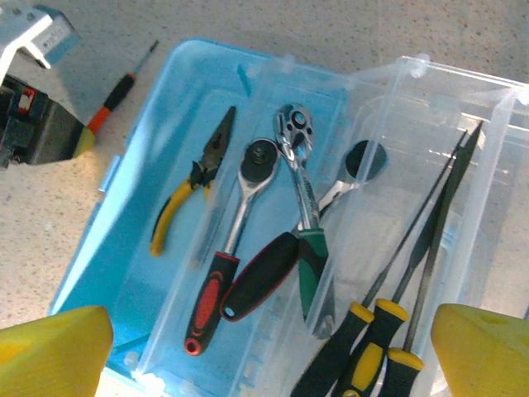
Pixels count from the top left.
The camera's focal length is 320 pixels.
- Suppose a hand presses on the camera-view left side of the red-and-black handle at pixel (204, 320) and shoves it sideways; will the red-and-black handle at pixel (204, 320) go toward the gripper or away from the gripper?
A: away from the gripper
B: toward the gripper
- B
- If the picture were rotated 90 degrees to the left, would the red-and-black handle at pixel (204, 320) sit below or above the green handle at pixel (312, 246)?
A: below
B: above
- A
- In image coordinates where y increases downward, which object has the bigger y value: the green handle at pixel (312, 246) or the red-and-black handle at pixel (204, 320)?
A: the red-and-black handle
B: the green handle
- A
